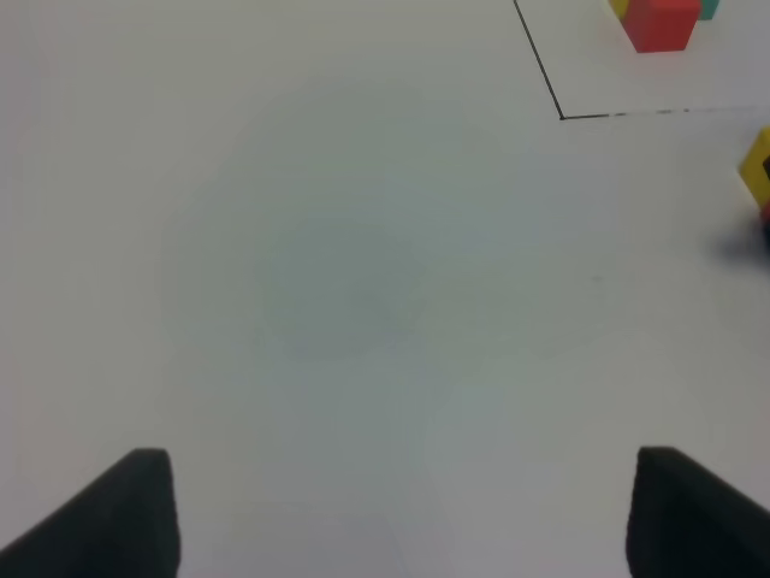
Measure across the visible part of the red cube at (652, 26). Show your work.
Actual span ≈ 5.4 cm
Edge pixels: (625, 26), (693, 26)
Span in pixels = 693 - 625 = 68 px
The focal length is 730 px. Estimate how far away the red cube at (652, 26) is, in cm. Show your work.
Depth = focal length * actual span / span in pixels = 730 * 5.4 / 68 = 58.0 cm
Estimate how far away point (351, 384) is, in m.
0.397
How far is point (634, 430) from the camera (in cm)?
38.5
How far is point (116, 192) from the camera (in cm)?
47.9
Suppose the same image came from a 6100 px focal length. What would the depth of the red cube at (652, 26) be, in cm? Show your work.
Depth = focal length * actual span / span in pixels = 6100 * 5.4 / 68 = 484.4 cm
